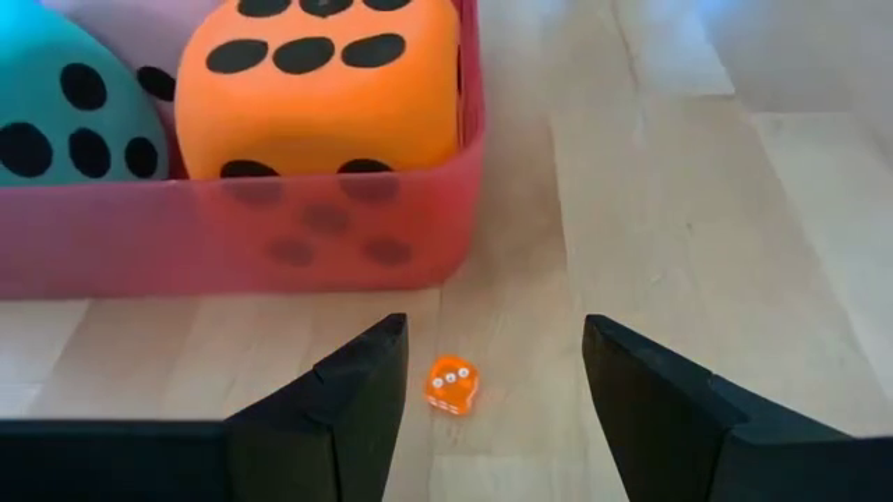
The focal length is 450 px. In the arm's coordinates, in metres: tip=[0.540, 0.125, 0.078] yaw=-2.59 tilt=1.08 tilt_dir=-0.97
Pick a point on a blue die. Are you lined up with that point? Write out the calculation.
Blue die: pixel (81, 133)
Spot straight below the gripper: (496, 415)
Offset right in the image ≈ -0.141 m
Offset up in the image ≈ 0.080 m
Image right, in the arm's axes = (cos(yaw), sin(yaw)) = (cos(-2.59), sin(-2.59)) = (-0.852, -0.524)
Image up, in the arm's axes = (-sin(yaw), cos(yaw)) = (0.524, -0.852)
Move = offset right * image right + offset up * image up = -0.141 * (-0.852, -0.524) + 0.080 * (0.524, -0.852) = (0.162, 0.006) m
Goal = tip + move = (0.540, 0.125) + (0.162, 0.006) = (0.702, 0.131) m
Distance to move = sqrt(0.162^2 + 0.006^2) = 0.162 m
Lined up (within 0.02 m)? 0.162 >= 0.02, so no
